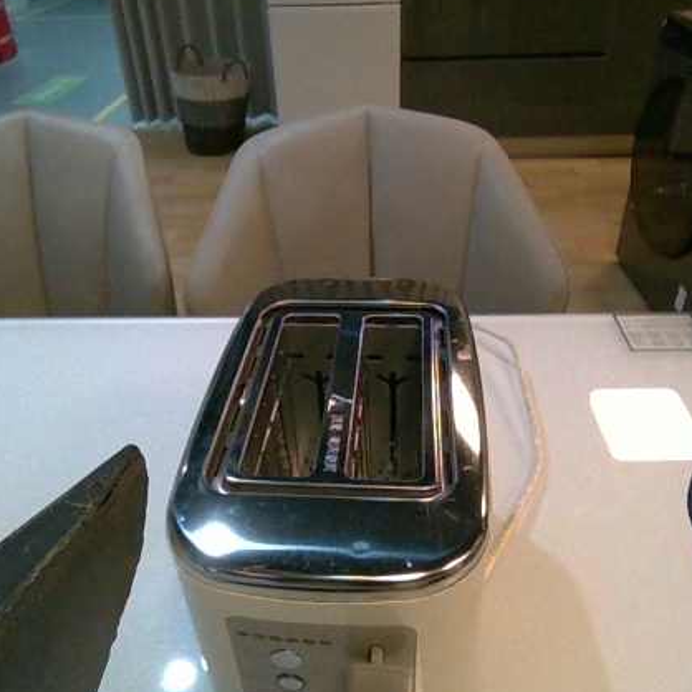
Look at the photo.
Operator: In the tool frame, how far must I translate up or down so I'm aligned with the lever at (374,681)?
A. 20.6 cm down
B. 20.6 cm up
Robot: A
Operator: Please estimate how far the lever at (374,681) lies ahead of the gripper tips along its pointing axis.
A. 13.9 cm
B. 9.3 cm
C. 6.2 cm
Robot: B
